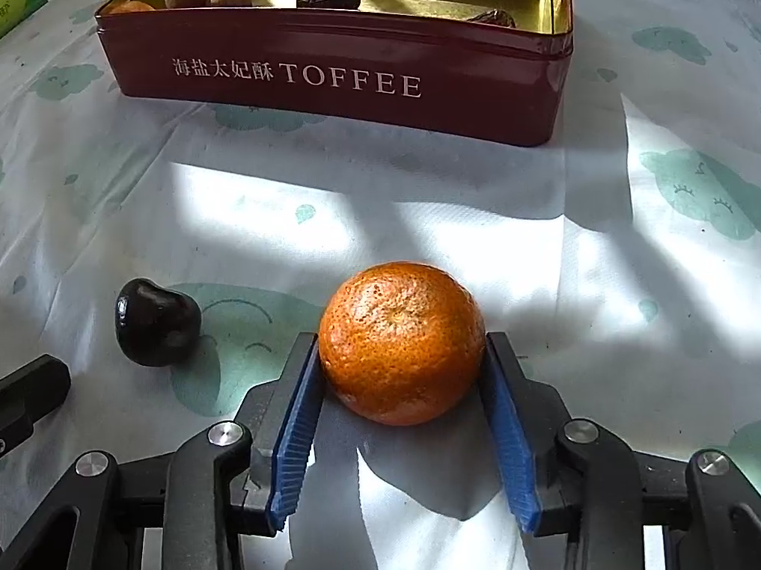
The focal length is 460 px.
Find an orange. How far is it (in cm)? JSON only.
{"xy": [400, 329], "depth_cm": 10.1}
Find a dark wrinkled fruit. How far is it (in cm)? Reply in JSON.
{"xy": [159, 322], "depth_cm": 11.6}
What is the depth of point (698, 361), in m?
0.12
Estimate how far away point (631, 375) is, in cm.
12.1
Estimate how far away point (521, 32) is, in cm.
14.8
